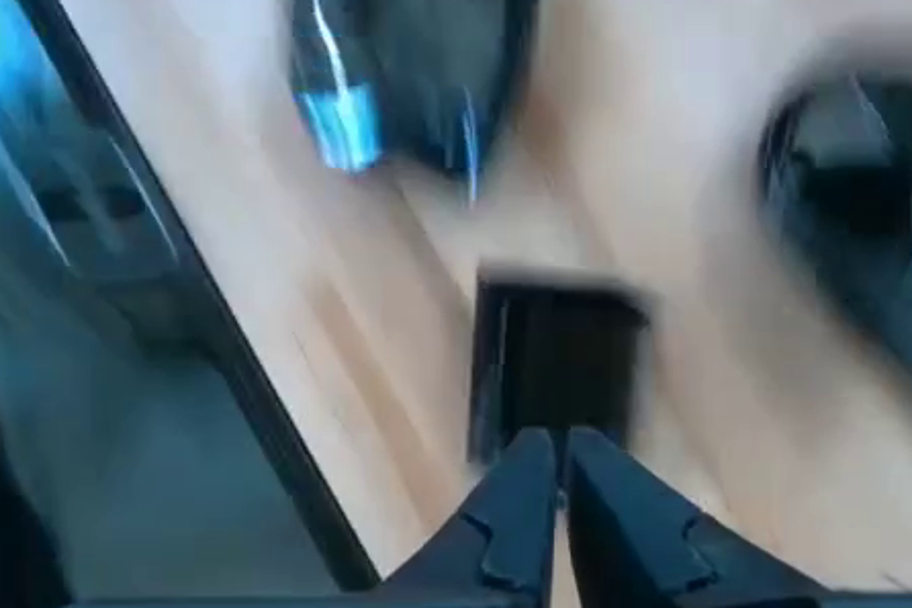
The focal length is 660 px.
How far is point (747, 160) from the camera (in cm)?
17.1
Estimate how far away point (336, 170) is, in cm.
22.8
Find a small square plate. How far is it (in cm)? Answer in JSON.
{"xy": [555, 357], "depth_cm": 19.6}
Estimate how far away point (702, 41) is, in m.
0.17
